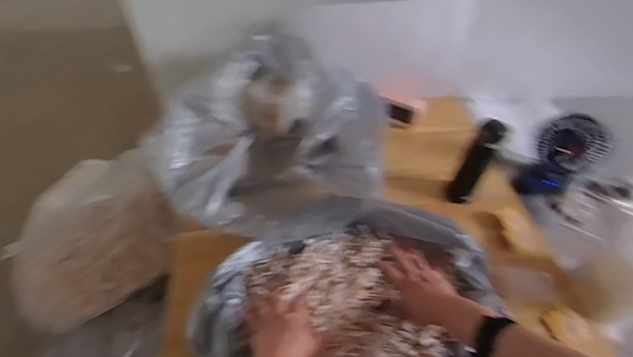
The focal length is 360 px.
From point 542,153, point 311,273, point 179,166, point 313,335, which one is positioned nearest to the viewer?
point 313,335

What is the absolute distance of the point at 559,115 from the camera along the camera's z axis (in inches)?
44.96

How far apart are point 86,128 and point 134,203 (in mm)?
1067

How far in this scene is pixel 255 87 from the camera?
2.565ft

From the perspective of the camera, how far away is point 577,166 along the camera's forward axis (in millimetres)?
916

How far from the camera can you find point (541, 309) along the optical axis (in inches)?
26.45

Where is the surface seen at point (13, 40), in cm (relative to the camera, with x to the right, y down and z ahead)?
(-132.4, -60.4, 157.6)

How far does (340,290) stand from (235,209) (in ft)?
0.858

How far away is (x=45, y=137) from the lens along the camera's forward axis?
1685 mm

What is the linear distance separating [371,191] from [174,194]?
0.379 meters

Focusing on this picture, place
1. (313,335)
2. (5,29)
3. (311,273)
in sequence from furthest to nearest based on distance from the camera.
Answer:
(5,29) → (311,273) → (313,335)

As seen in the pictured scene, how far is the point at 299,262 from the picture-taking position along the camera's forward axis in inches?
25.51

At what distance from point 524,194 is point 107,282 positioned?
1.114m

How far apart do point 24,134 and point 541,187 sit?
6.697 feet

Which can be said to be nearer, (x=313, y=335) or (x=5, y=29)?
(x=313, y=335)

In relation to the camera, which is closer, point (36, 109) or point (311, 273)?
point (311, 273)

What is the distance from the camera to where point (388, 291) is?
2.034ft

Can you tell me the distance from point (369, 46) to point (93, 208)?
0.942 metres

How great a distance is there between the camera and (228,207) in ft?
2.350

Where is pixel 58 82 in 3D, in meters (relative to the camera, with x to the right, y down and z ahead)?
(-1.219, -0.452, 1.706)

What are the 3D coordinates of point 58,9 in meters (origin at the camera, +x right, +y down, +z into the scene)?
(-1.204, -0.788, 1.685)

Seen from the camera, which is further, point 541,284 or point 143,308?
point 143,308

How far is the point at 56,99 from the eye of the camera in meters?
1.698
